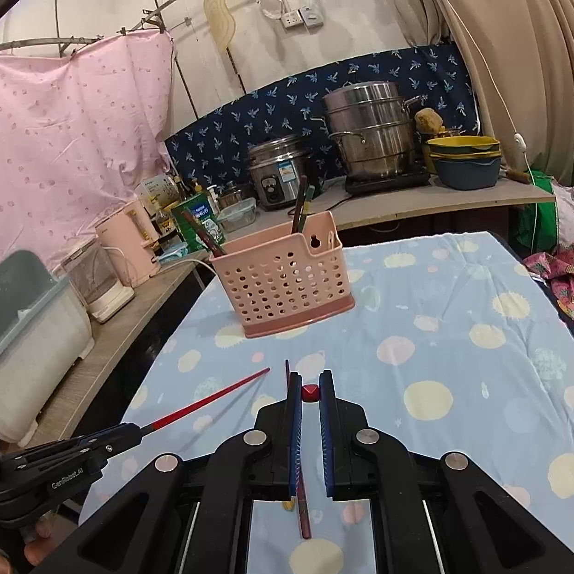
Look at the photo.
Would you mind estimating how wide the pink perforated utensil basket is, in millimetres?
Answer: 179
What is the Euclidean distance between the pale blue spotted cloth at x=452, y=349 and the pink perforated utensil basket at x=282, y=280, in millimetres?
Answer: 247
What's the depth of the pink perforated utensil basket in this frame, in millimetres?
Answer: 406
